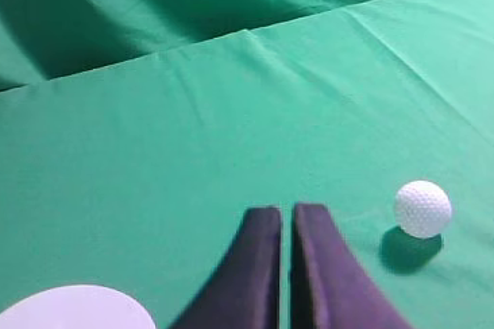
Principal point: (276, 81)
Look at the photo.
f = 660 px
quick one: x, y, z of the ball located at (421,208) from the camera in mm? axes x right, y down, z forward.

(100, 89, 461)

